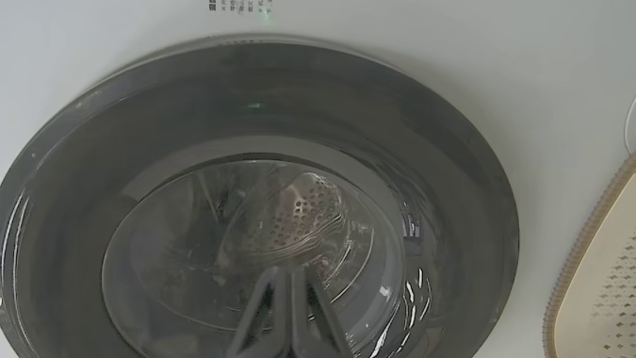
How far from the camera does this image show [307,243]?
0.49 m

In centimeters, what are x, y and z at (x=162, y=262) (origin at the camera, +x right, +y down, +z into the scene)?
(-15.8, 8.3, 45.0)

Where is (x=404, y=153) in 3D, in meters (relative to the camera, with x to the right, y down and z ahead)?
(0.066, -0.019, 0.377)

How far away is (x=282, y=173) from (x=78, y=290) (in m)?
0.22

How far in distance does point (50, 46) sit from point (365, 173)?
25.8 centimetres

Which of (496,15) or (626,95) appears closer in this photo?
(496,15)

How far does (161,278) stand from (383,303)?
240 millimetres

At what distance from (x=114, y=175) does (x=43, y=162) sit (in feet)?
0.16

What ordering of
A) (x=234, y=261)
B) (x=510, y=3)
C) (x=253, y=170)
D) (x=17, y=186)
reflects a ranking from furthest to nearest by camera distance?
(x=234, y=261) > (x=253, y=170) > (x=510, y=3) > (x=17, y=186)

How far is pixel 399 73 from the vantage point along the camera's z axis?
338 mm

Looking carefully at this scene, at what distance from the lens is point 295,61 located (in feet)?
1.06

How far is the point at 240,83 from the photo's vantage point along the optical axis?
32.6cm

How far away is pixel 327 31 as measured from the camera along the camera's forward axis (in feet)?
1.20

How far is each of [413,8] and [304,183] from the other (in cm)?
17.3

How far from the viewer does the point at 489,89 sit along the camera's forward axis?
41.0 centimetres

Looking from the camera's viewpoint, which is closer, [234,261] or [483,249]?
[483,249]

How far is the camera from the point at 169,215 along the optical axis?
0.42m

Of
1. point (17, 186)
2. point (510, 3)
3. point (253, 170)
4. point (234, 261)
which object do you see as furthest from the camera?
point (234, 261)

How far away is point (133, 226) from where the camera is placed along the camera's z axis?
1.338 ft

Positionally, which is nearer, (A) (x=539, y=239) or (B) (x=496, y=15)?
(B) (x=496, y=15)

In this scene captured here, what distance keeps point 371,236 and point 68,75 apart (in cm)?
31.2

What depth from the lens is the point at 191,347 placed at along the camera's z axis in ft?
1.63

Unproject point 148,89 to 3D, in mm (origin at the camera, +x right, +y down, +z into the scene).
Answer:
(-114, -59, 312)
